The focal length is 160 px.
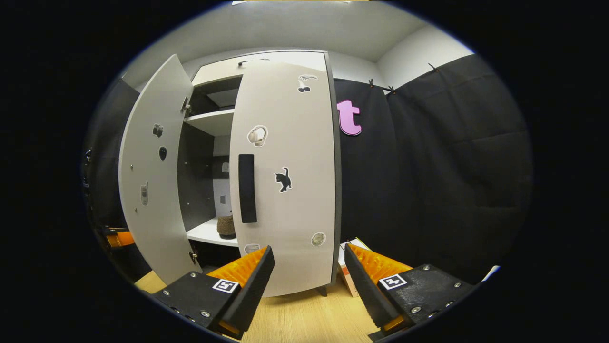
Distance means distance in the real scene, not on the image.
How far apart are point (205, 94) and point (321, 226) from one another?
761mm

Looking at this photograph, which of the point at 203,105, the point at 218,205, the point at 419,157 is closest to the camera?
the point at 203,105

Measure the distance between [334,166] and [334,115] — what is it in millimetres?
173

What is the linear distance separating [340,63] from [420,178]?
142.0cm

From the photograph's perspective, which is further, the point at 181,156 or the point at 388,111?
the point at 388,111

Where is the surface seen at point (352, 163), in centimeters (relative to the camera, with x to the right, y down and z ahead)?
(30.6, -8.6, 94.8)

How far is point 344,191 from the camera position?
0.929 meters

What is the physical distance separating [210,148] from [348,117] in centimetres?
89.6

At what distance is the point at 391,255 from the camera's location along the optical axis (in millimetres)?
944

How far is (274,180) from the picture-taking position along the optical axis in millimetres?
349

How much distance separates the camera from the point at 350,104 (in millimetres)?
974

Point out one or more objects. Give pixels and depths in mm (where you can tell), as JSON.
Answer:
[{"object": "small box", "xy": [346, 267]}, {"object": "white shelf", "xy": [204, 232], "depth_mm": 453}, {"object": "brown shoe", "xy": [227, 225], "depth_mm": 433}]

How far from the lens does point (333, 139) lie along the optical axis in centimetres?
39.9

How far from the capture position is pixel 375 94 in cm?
103.1

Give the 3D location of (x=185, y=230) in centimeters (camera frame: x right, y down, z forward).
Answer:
(-43.3, 22.5, 39.3)

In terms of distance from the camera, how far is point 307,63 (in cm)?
38.4

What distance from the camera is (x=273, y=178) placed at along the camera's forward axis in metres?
0.348

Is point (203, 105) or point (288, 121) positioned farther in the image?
point (203, 105)
